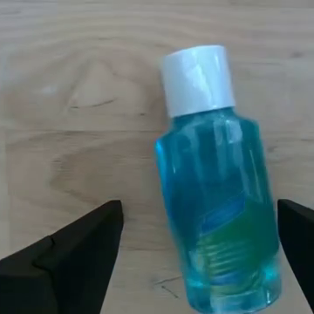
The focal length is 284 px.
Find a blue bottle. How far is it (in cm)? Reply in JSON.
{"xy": [219, 209], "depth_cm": 9.1}
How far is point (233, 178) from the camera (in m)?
0.09
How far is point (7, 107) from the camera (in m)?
0.11
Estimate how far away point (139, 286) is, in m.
0.12
